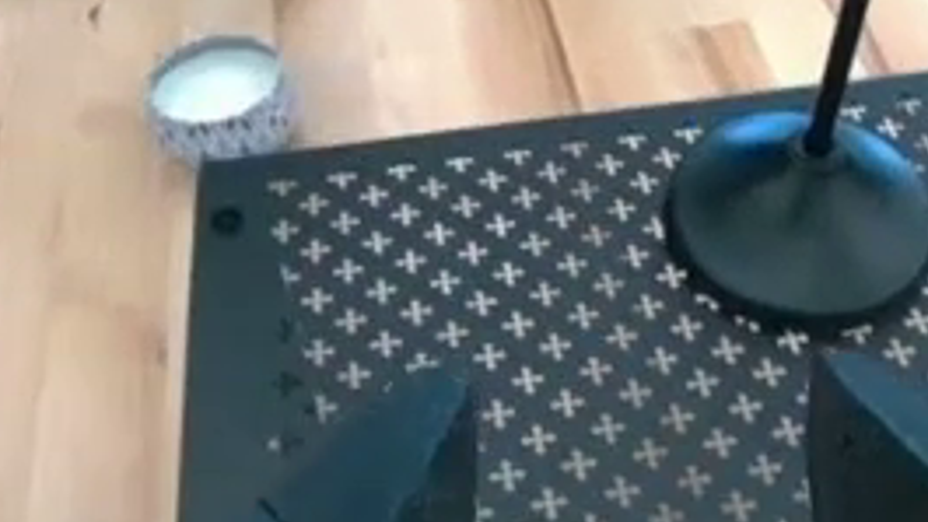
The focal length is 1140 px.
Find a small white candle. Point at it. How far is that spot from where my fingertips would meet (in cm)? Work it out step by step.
Where the fingertips would meet: pixel (657, 401), depth ≈ 10.9 cm
Small white candle: pixel (215, 99), depth ≈ 49.3 cm
Forward = object depth − fingertip depth = 49.3 − 10.9 = 38.4 cm
Right of the fingertips ≈ -15.4 cm
Down from the fingertips ≈ -6.5 cm
Distance = √(forward² + right² + down²) = √(38.4² + (-15.4)² + (-6.5)²) = 41.9 cm
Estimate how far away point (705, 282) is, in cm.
27.7
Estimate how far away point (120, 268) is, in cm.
46.5
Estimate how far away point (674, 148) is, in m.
0.314
